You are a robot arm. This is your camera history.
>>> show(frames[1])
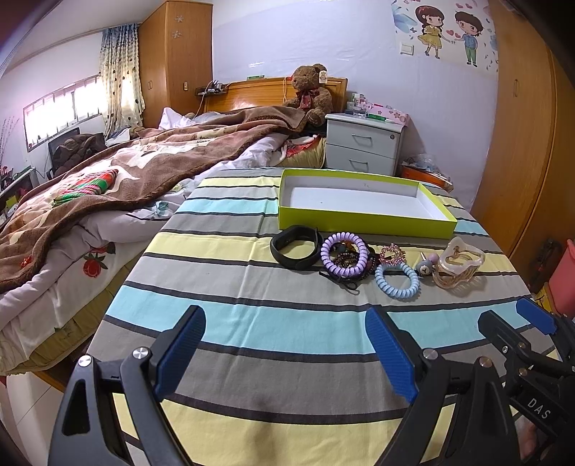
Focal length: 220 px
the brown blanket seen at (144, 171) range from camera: 66 cm
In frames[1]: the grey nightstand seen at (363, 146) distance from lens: 100 cm
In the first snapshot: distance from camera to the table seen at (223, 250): 26 cm
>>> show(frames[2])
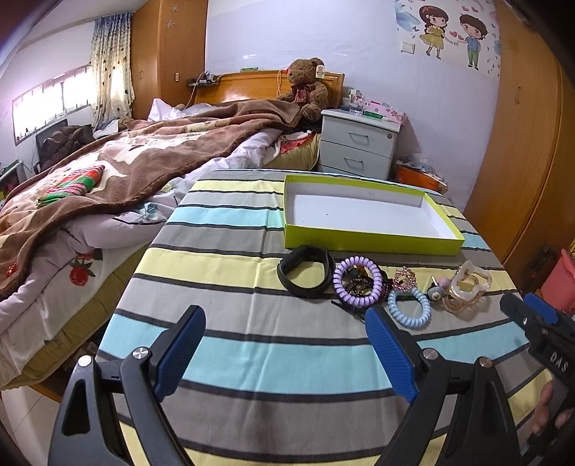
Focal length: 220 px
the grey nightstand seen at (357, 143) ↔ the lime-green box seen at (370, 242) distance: 92 cm
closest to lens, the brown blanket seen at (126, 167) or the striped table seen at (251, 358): the striped table
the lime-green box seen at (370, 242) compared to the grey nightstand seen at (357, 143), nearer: the lime-green box
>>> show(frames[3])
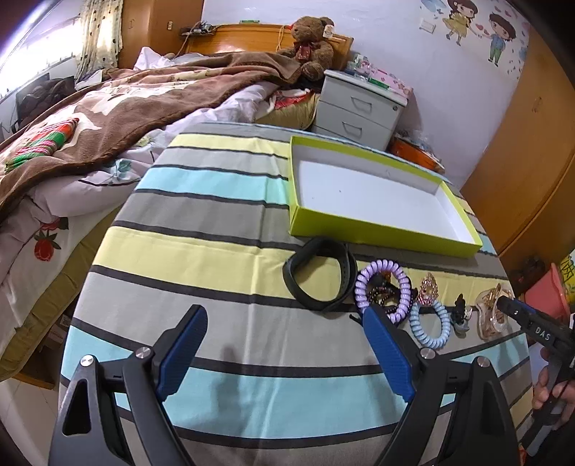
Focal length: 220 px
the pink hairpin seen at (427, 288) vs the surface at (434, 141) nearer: the pink hairpin seen at (427, 288)
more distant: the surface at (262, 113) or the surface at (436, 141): the surface at (436, 141)
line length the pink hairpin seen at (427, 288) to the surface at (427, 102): 141 cm
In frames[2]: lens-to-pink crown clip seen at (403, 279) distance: 22 cm
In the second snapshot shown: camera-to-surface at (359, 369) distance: 16 cm
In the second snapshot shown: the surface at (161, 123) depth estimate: 117 cm
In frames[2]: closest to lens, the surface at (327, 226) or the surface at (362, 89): the surface at (327, 226)
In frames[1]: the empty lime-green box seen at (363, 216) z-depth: 27 cm
